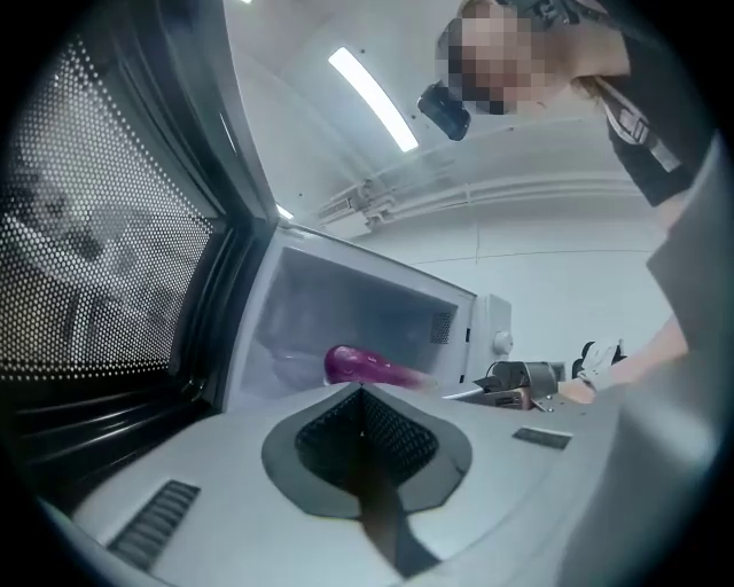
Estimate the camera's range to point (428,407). Roughly 68 millimetres from the viewpoint.
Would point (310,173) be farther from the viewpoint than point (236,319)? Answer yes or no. yes
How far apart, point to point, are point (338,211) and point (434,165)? 1717 millimetres
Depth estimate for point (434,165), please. That's 2141 millimetres.
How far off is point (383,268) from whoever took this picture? Close to 230 millimetres.
